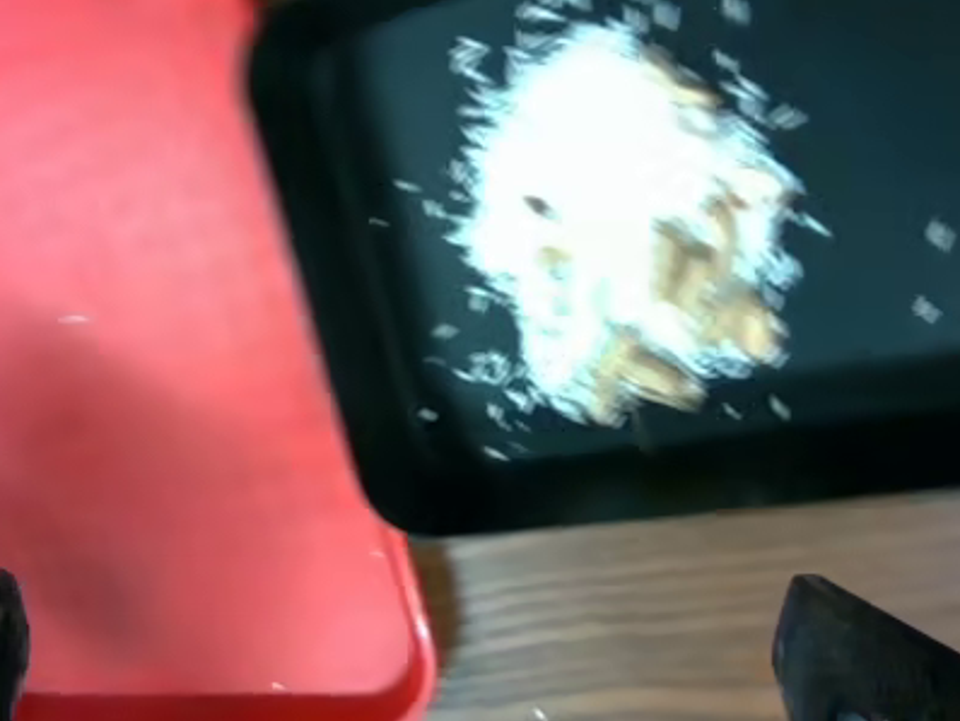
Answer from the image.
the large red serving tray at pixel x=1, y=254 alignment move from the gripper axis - Left: 18 centimeters; down: 5 centimeters
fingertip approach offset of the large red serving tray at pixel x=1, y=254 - 26 centimeters
